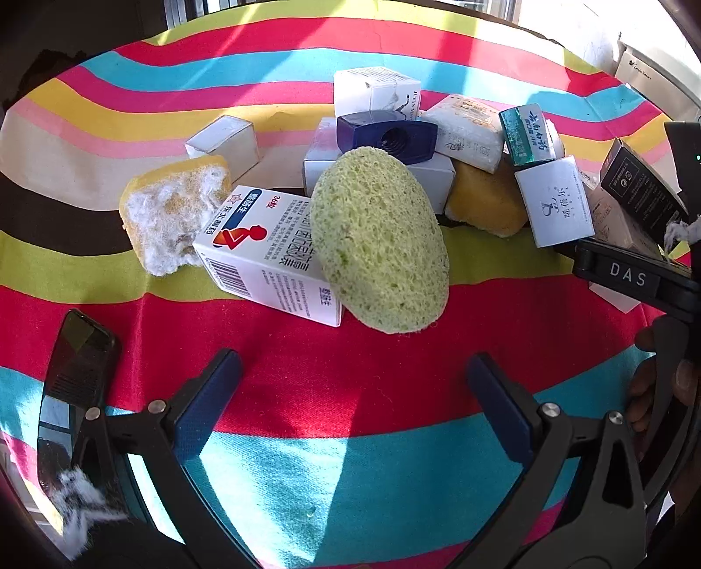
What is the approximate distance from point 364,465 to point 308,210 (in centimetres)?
10.7

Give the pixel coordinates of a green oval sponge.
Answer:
[381,245]

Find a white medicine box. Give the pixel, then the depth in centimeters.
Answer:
(267, 258), 9.6 centimeters

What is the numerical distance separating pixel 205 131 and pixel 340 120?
0.107m

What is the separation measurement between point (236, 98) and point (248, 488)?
0.316m

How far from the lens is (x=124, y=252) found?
0.451ft

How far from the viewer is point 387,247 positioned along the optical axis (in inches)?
3.43

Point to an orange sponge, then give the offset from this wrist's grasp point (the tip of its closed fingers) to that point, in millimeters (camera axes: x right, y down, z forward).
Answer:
(486, 199), offset (76, -78, 5)

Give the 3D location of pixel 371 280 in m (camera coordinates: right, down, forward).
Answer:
(0.006, 0.001, 0.081)

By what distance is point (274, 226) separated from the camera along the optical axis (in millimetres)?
104

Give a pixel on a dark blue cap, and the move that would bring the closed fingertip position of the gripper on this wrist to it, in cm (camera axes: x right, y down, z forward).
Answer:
[388,136], offset (1.9, -10.7, -0.4)

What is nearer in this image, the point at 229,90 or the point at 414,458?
the point at 414,458

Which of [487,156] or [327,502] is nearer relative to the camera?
[327,502]

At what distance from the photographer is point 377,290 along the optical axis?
82 mm

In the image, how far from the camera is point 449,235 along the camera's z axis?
0.153 meters

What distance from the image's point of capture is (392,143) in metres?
0.128

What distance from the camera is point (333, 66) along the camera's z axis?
0.805ft

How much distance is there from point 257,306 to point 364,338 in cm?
5.3

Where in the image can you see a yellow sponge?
[173,215]

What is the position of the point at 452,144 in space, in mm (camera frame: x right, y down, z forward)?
(58, -76, 136)

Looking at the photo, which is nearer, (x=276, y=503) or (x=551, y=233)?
(x=276, y=503)

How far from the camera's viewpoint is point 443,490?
0.079m
